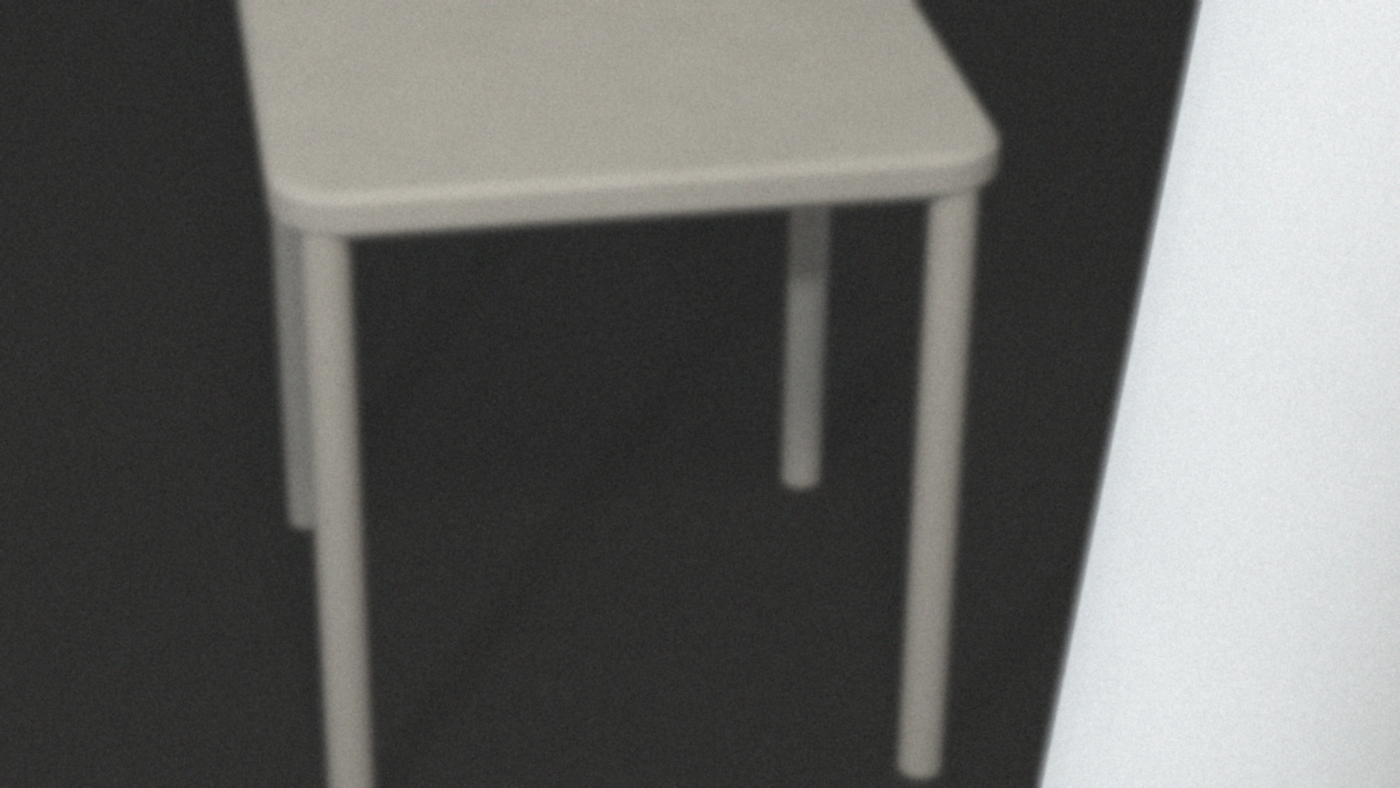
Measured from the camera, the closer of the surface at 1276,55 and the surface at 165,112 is the surface at 1276,55.
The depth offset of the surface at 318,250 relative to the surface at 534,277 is -0.89 metres.
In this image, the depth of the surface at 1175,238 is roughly 0.31 metres.
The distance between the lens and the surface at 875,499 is 2.41 metres.
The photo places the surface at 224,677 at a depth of 2.19 metres.
